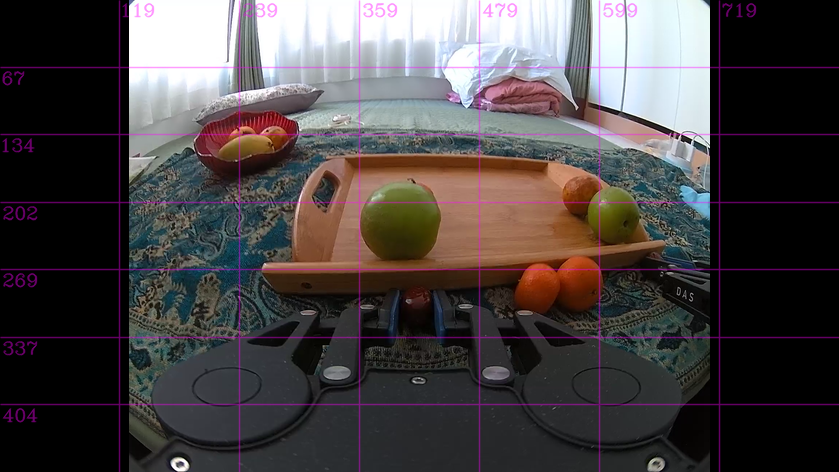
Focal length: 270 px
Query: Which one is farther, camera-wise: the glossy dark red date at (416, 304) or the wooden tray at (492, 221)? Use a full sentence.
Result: Depth comparison of the glossy dark red date at (416, 304) and the wooden tray at (492, 221): the farther is the wooden tray.
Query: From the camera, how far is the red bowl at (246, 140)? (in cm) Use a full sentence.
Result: From the lens, the red bowl at (246, 140) is about 38.5 centimeters away.
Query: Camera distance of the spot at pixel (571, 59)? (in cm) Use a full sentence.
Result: The z-distance from the camera to the spot at pixel (571, 59) is 138.8 centimeters.
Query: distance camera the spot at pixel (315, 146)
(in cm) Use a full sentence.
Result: The estimated depth of the spot at pixel (315, 146) from the camera is 50.9 centimeters.
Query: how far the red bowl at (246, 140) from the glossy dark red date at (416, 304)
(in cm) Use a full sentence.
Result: Between the red bowl at (246, 140) and the glossy dark red date at (416, 304), the distance is 43.4 centimeters.
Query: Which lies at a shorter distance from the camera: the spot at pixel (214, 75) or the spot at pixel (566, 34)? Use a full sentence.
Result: Of the spot at pixel (214, 75) and the spot at pixel (566, 34), the camera is closer to the spot at pixel (214, 75).
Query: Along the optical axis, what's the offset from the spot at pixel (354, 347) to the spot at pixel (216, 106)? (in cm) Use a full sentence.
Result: In this image, the spot at pixel (216, 106) is behind the spot at pixel (354, 347) by roughly 86.6 centimeters.
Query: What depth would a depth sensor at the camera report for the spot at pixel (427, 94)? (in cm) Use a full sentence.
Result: The scene depth at the spot at pixel (427, 94) is 159.1 centimeters.
